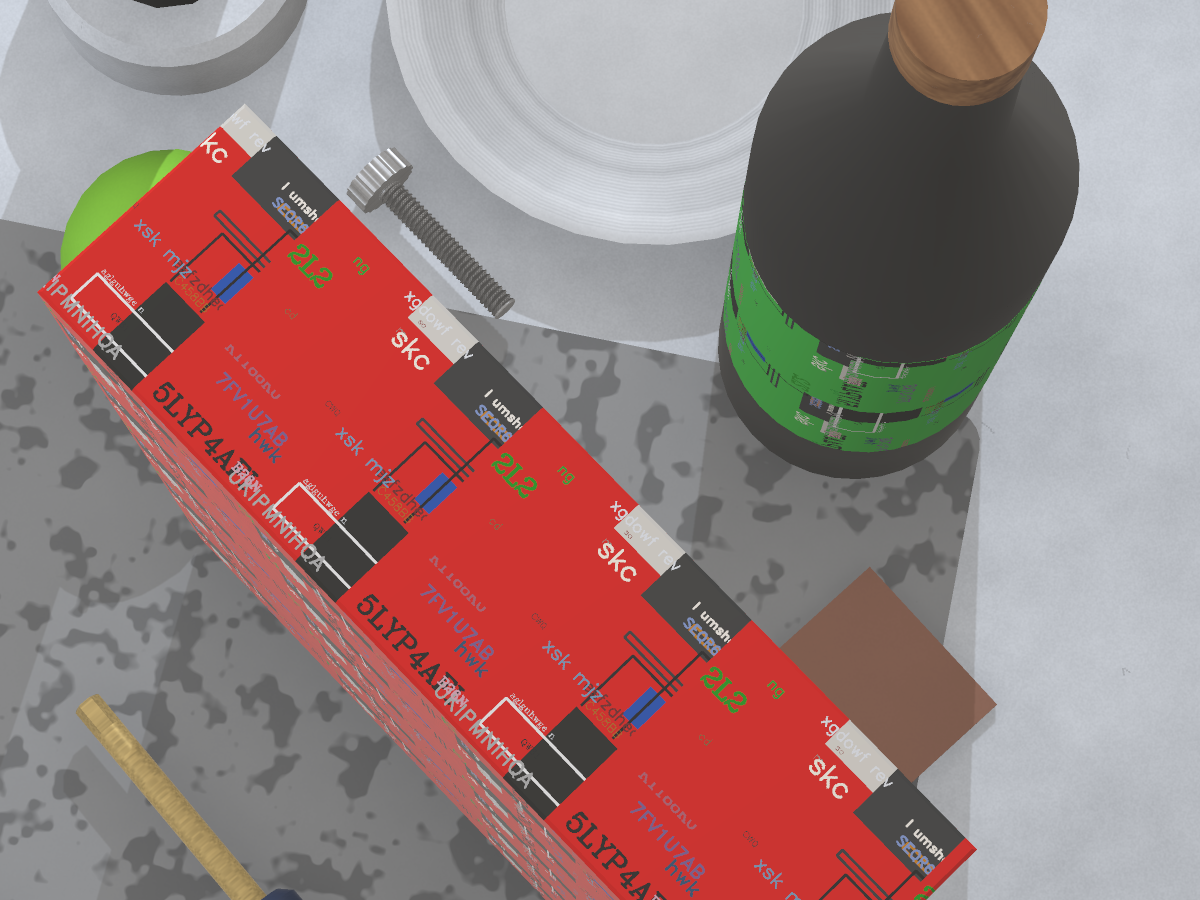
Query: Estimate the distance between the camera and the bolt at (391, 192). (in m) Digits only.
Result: 0.954
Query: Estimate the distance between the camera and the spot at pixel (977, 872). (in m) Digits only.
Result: 0.930
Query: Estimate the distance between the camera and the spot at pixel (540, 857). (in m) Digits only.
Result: 0.765
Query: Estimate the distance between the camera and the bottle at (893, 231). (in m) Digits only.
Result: 0.740
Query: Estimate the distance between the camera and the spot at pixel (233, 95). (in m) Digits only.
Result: 0.972
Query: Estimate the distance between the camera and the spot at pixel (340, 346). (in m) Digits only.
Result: 0.659
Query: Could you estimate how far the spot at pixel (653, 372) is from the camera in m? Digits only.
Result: 0.956
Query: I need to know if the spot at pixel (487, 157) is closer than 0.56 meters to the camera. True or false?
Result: False
